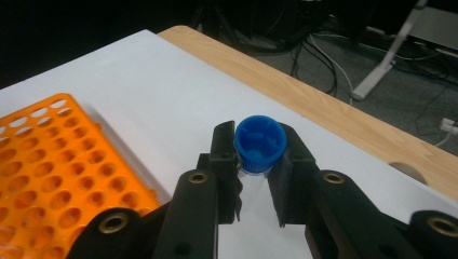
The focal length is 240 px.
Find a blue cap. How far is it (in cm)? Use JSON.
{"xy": [259, 132], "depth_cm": 9.4}
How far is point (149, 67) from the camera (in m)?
0.431
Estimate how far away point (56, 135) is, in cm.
26.9
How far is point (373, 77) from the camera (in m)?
1.389
